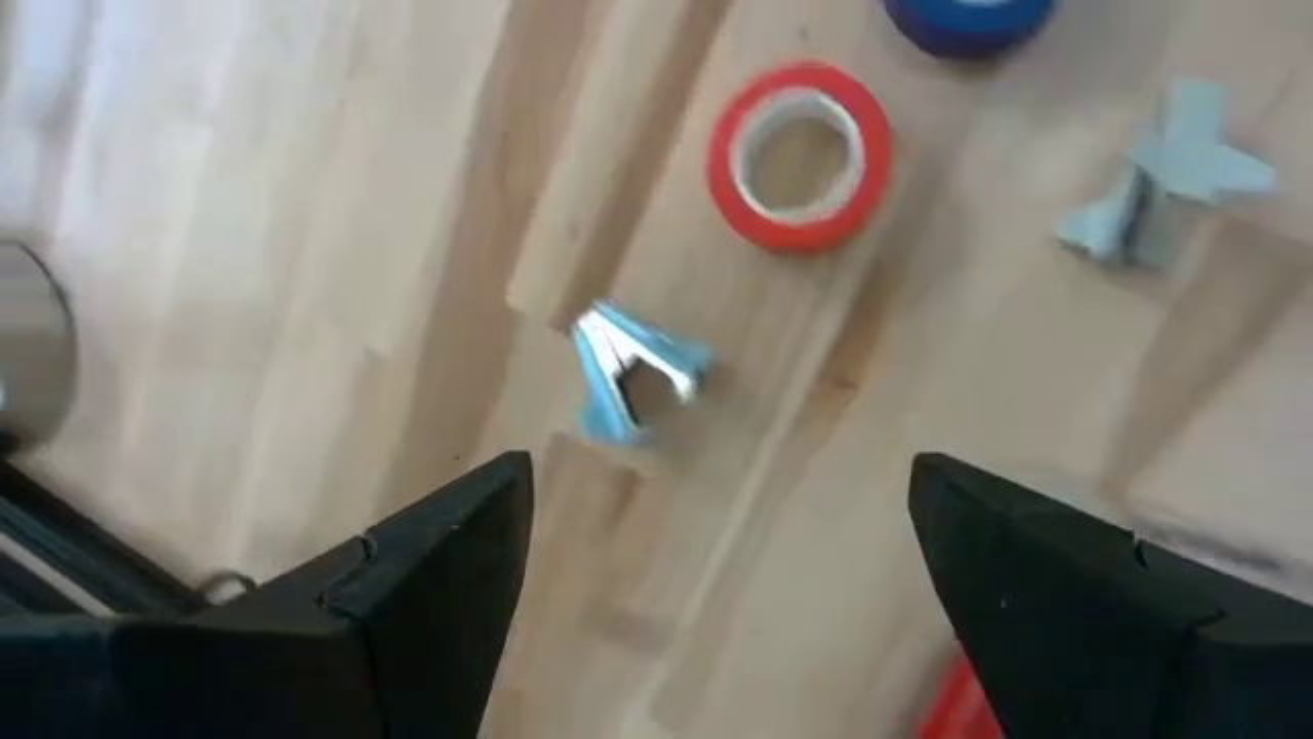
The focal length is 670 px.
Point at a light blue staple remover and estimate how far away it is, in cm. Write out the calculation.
Position in the image: (618, 341)
Edges: (599, 439), (650, 327)
Size in the image = √((650 - 599)² + (439 - 327)²) = 123 px
Actual size ≈ 4.8 cm
Depth = focal length · actual size / size in the image = 670 · 4.8 / 123 = 26.1 cm
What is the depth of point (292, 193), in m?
0.32
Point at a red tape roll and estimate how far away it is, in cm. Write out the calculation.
Position in the image: (809, 91)
Edges: (757, 244), (842, 73)
Size in the image = √((842 - 757)² + (244 - 73)²) = 191 px
Actual size ≈ 6.3 cm
Depth = focal length · actual size / size in the image = 670 · 6.3 / 191 = 22.1 cm
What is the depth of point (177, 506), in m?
0.36
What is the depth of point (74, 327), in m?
0.37
